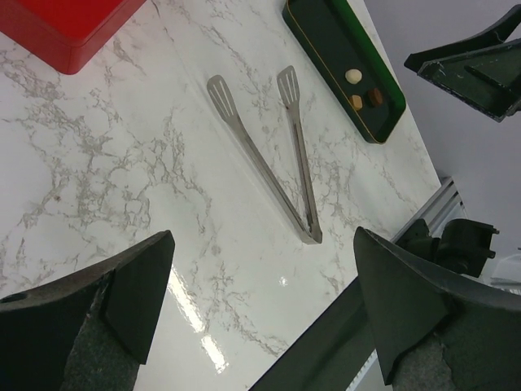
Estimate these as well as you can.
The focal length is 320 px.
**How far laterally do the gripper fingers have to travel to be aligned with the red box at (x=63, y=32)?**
0.175 m left, roughly.

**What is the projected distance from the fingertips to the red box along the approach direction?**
0.208 m along the approach axis.

